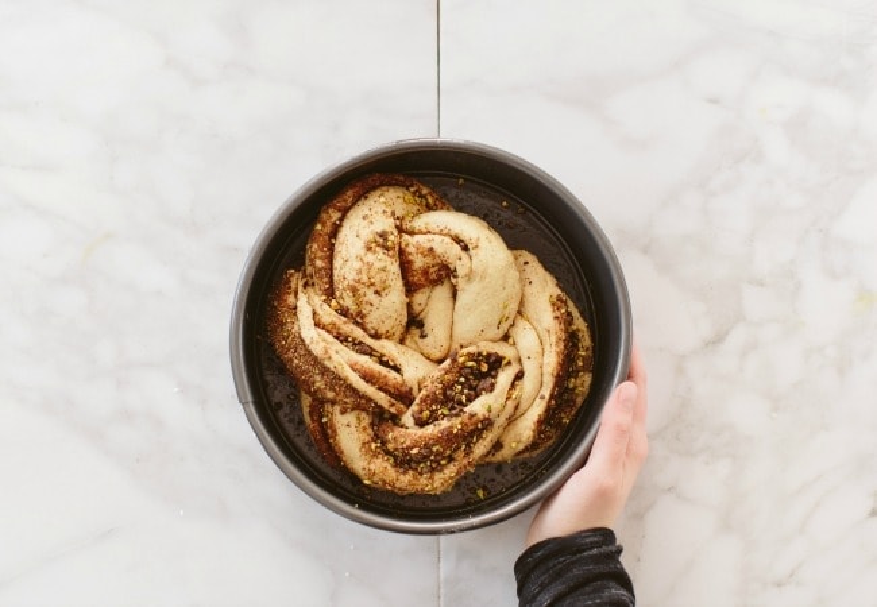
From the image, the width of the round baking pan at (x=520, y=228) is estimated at 0.247 m.
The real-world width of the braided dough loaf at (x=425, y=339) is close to 0.188 m.
